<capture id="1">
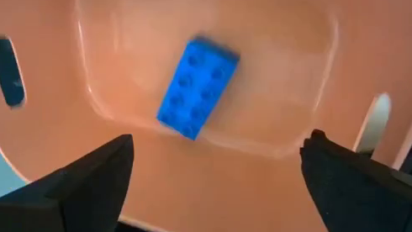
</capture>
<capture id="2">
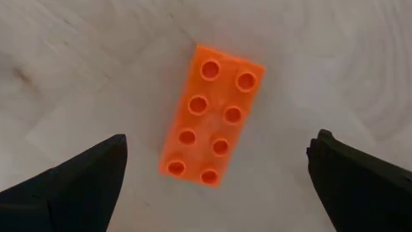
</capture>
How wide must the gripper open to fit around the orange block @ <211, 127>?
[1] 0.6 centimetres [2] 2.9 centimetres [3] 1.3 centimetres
2
